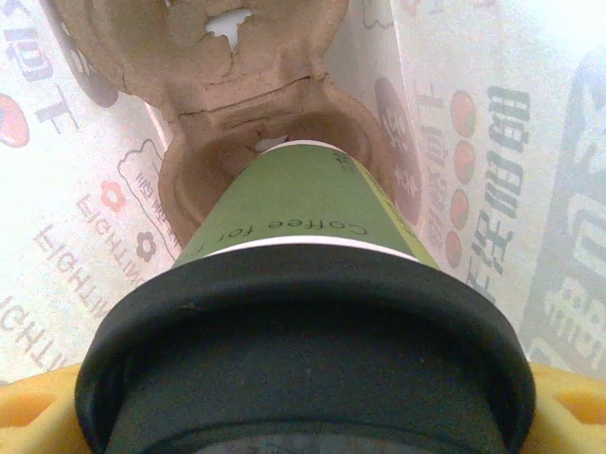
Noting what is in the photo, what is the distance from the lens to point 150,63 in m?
0.150

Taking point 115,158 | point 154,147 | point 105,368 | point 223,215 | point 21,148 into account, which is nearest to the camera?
point 105,368

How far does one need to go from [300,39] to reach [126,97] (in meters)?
0.082

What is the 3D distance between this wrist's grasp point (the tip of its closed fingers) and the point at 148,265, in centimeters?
9.0

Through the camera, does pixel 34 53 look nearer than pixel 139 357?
No

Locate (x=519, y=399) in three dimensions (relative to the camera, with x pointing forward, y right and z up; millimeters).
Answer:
(63, 37, -29)

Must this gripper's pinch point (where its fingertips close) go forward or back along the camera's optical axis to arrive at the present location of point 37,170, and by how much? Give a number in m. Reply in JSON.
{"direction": "forward", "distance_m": 0.021}

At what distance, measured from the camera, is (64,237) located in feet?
0.388

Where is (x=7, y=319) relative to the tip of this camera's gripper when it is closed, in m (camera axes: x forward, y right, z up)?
(0.003, -0.078, 0.012)

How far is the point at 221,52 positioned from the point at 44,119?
0.072 meters

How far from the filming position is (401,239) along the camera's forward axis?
0.080 metres

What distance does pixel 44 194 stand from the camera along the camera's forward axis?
0.115 metres

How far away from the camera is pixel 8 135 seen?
0.356ft

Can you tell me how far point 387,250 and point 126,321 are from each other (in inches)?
1.78

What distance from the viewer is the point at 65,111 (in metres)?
0.131

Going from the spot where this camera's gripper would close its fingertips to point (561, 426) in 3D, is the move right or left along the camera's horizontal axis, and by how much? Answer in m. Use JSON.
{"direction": "right", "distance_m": 0.041}

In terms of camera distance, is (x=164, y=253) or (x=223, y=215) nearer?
(x=223, y=215)

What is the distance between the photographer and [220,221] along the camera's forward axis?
0.279 ft

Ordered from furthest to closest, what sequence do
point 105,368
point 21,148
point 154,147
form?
point 154,147 > point 21,148 > point 105,368

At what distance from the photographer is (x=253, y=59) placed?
152 mm

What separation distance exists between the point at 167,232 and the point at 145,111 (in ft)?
0.195

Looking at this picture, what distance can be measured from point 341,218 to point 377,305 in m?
0.025

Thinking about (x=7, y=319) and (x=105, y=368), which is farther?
(x=7, y=319)

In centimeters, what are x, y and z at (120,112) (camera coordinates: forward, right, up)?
(15.9, -7.8, 5.1)

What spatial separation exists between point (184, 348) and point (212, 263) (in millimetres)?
14

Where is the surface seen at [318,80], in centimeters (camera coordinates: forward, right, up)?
(15.5, 0.6, 6.3)

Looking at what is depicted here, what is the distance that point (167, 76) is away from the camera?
15.1 centimetres
